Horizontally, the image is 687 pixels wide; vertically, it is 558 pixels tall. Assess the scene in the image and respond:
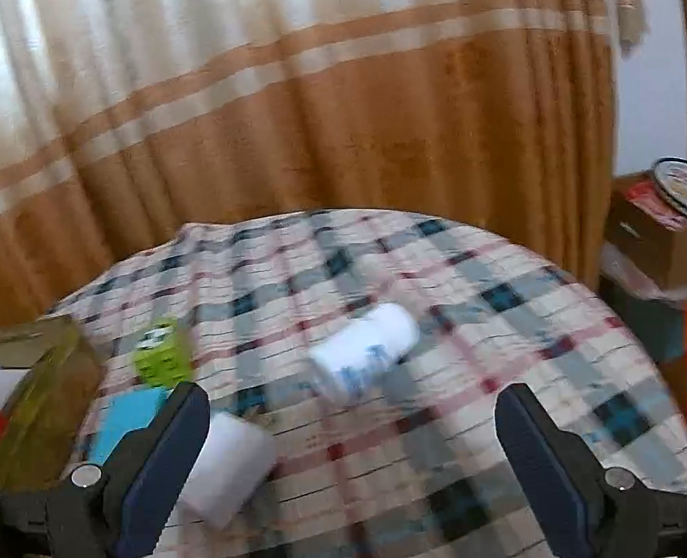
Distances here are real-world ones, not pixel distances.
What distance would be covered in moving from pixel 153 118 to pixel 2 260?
43.5 centimetres

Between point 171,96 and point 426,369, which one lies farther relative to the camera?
point 171,96

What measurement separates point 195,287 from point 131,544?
0.315 meters

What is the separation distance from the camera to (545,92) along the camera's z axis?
59.8 centimetres

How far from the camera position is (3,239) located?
0.529m

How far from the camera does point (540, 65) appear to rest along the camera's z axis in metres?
0.576

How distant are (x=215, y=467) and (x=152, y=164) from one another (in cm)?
50.0

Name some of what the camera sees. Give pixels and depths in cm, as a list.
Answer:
- white block (230,465): 17.9 cm
- bottle (364,360): 20.8 cm

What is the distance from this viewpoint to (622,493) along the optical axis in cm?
6.3

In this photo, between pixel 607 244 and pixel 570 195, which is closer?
pixel 570 195

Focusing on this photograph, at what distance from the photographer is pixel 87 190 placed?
1.863ft

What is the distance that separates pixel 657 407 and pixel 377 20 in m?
0.624

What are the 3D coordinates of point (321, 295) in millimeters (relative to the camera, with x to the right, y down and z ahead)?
(-16, 12, 310)

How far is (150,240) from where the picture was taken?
61.6cm

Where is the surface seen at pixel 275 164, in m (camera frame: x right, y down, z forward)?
(-0.093, -0.155, 0.566)

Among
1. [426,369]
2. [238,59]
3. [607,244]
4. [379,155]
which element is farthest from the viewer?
[607,244]

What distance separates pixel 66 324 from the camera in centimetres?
28.7

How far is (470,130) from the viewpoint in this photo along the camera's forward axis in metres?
0.714
